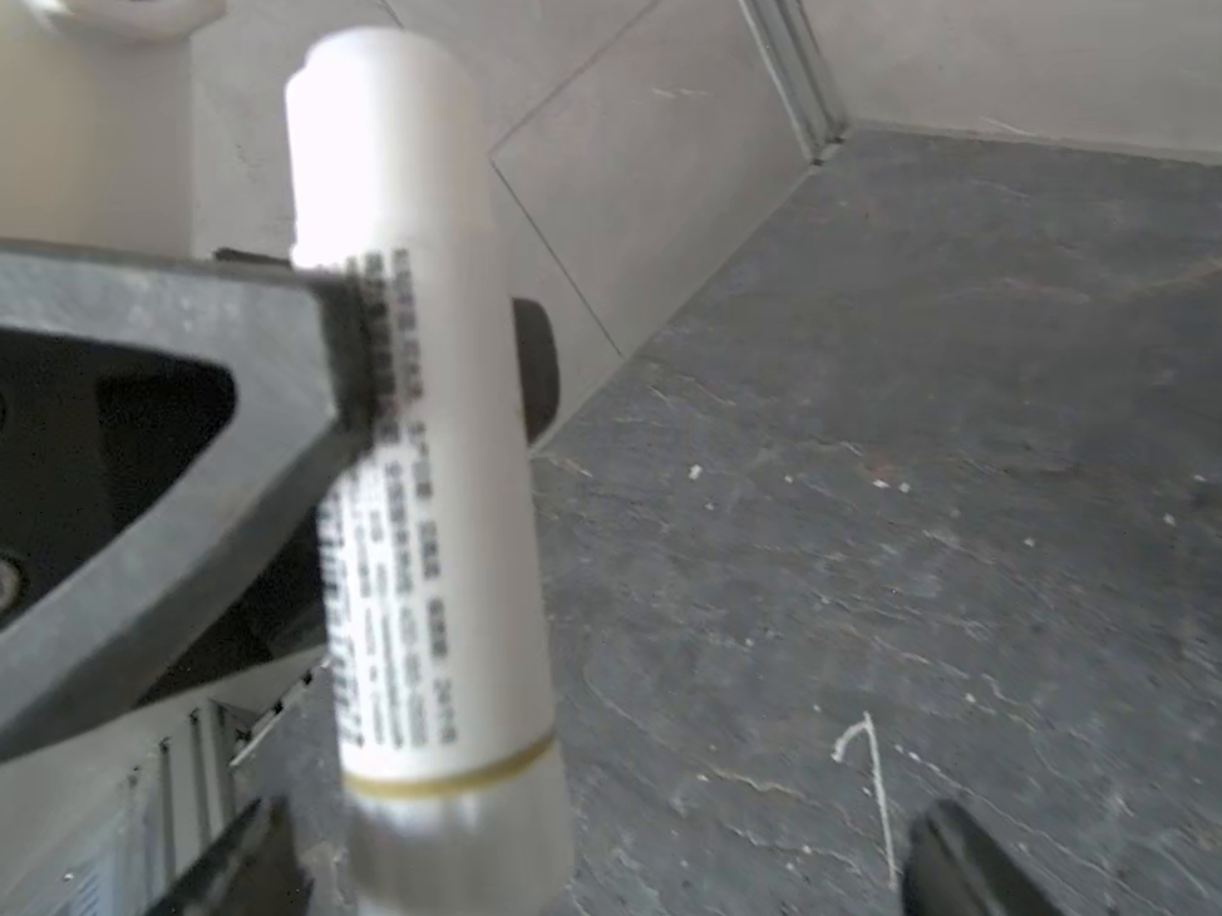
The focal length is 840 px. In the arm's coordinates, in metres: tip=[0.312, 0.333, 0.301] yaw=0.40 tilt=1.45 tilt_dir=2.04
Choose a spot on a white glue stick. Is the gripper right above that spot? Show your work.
White glue stick: pixel (422, 451)
Where the gripper would land: (595, 837)
Error right in the picture ≈ 0.001 m
Error up in the picture ≈ 0.019 m
Picture right, in the arm's axes = (cos(yaw), sin(yaw)) = (cos(0.40), sin(0.40)) = (0.921, 0.389)
Picture up, in the arm's axes = (-sin(yaw), cos(yaw)) = (-0.389, 0.921)
Move = error right × picture right + error up × picture up = 0.001 × (0.921, 0.389) + 0.019 × (-0.389, 0.921) = (-0.006, 0.018) m
New position = tip + move = (0.312, 0.333) + (-0.006, 0.018) = (0.306, 0.351) m
Distance to move = √((-0.006)² + 0.018²) = 0.019 m
Lined up (within 0.02 m)? 0.019 < 0.02, so yes
